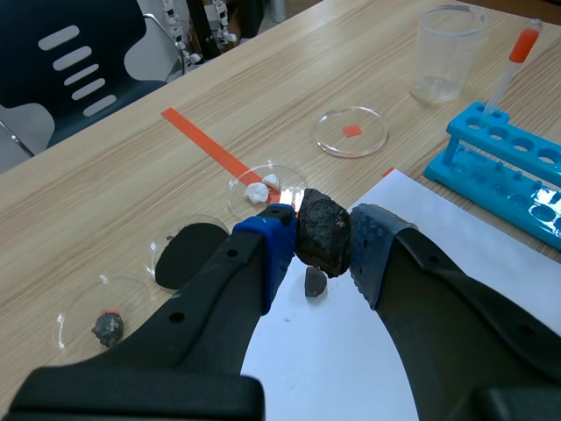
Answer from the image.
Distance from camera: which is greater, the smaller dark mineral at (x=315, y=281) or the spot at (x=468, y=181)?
My answer is the spot at (x=468, y=181).
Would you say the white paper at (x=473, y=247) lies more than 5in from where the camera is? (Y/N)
Y.
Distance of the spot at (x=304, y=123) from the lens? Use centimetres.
The spot at (x=304, y=123) sits about 45.9cm away.
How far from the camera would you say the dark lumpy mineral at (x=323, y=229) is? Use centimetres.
Maybe 14.8cm.
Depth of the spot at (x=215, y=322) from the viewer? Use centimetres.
That's 8.1cm.
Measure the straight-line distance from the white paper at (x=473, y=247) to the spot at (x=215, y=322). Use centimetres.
roughly 31.0cm
